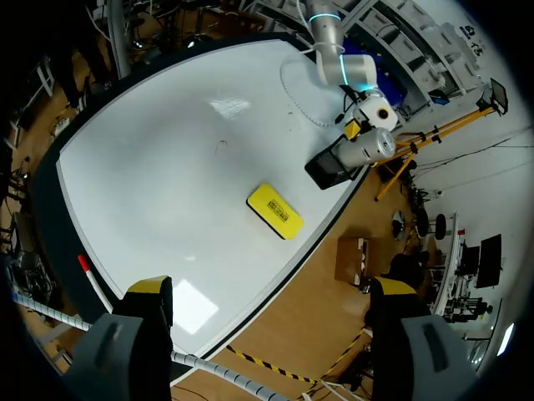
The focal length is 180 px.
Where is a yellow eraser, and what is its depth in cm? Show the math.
Position in the image: (265, 202)
Edge pixels: (255, 191), (296, 232)
Apparent span = √((296 − 255)² + (232 − 191)²) = 58 px
Actual span ≈ 10.7 cm
Depth = focal length × actual span / apparent span = 180 × 10.7 / 58 = 33.2 cm
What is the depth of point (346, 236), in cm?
137.8
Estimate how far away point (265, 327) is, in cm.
101.0
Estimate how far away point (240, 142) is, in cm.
34.4
